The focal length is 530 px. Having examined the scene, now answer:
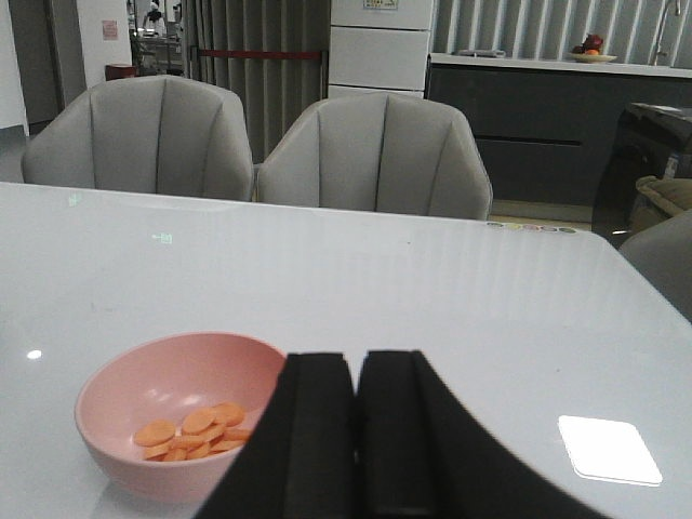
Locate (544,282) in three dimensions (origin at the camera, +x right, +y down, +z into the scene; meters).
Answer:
(0.239, 0.042, 0.653)

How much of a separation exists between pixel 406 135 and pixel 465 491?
1.06 meters

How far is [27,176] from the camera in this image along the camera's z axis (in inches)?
42.11

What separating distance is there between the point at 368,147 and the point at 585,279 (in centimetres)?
58.3

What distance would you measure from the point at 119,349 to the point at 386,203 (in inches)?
28.96

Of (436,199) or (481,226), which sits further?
(436,199)

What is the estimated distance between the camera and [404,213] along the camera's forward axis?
3.643ft

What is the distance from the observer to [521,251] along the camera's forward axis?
74.4 centimetres

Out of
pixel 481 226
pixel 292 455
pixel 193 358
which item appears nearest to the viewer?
pixel 292 455

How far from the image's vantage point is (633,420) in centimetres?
42.2

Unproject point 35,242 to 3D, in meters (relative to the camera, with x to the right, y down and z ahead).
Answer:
(-0.407, -0.007, 0.690)

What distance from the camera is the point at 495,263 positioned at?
27.54 inches

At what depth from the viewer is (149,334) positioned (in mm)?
500

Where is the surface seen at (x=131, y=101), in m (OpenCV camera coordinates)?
(-0.470, -0.316, 1.146)

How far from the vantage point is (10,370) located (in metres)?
0.44

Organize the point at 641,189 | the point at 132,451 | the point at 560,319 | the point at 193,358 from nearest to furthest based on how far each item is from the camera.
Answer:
the point at 132,451, the point at 193,358, the point at 560,319, the point at 641,189

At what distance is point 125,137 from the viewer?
3.769ft

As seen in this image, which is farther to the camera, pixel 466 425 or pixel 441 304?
pixel 441 304

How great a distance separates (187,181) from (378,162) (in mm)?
415

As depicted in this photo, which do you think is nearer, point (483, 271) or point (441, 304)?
point (441, 304)

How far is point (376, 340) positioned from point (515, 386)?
13.1 cm

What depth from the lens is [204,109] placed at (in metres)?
1.13

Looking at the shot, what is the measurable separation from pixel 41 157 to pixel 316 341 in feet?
2.83
